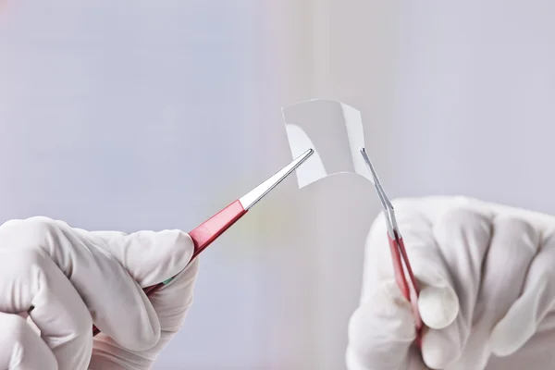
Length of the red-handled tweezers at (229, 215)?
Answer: 0.125 meters
